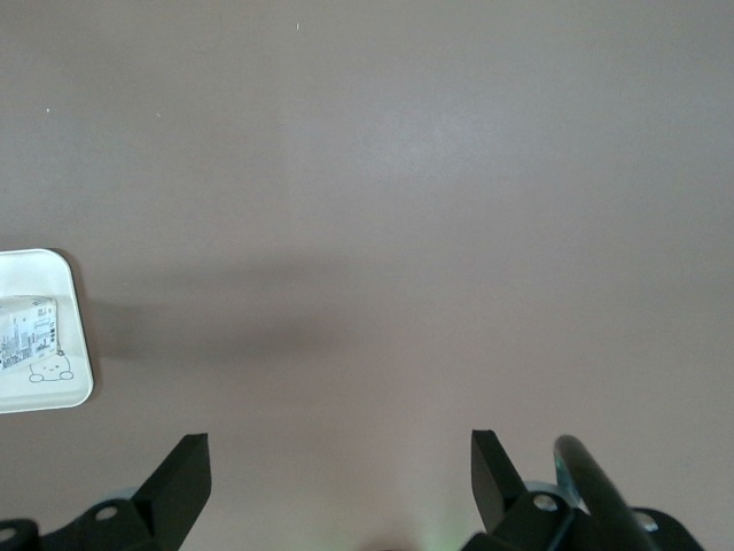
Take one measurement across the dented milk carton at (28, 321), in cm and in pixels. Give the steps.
Physical size ≈ 8.7 cm
Opposite edges: (28, 296), (28, 364)
Size in pixels = 364 − 296 = 68 px
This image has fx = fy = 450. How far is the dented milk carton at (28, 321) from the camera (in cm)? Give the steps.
Distance = focal length × physical size ÷ size in pixels = 450 × 8.7 ÷ 68 = 57.6 cm
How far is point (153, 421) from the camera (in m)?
0.62
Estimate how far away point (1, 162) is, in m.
0.55
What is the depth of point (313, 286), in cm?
59.5
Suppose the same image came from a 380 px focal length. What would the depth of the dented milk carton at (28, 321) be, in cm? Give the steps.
Distance = focal length × physical size ÷ size in pixels = 380 × 8.7 ÷ 68 = 48.6 cm
